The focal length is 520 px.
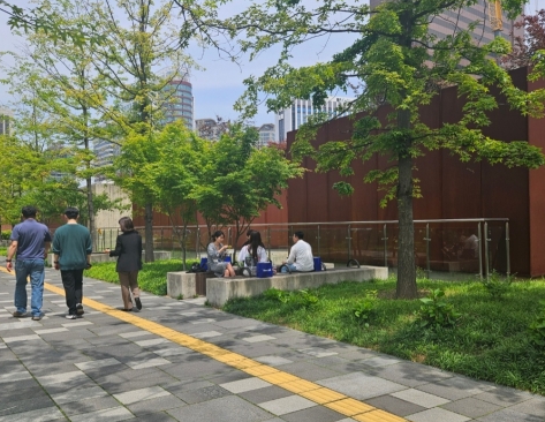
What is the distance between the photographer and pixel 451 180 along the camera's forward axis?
1338 cm

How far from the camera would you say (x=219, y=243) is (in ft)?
36.9

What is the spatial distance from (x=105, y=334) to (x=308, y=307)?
10.5 ft

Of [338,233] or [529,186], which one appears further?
[338,233]

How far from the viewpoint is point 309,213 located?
61.4ft

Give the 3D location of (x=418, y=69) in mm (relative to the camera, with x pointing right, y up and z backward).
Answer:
(2507, 2410, -8838)

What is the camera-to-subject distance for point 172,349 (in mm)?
6573

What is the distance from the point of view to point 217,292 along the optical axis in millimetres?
9933

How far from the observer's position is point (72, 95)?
63.5ft

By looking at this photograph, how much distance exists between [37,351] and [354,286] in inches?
247

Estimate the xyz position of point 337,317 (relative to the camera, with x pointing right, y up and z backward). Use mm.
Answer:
(981, -1619, -7741)

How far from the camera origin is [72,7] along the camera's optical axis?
19519 mm

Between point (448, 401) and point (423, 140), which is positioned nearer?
point (448, 401)

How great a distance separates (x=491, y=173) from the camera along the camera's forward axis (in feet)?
40.6

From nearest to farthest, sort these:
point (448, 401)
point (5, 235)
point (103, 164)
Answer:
1. point (448, 401)
2. point (103, 164)
3. point (5, 235)

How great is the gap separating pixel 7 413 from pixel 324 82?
6467mm

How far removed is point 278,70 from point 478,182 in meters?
6.57

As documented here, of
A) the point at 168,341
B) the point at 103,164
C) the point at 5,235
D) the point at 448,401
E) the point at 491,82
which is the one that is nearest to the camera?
the point at 448,401

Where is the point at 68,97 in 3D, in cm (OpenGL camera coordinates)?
(-767, 426, -1997)

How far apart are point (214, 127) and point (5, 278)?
1194 inches

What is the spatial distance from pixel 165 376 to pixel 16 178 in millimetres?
21319

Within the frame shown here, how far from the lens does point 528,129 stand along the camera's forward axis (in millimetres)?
11642

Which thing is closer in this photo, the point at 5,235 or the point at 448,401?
the point at 448,401
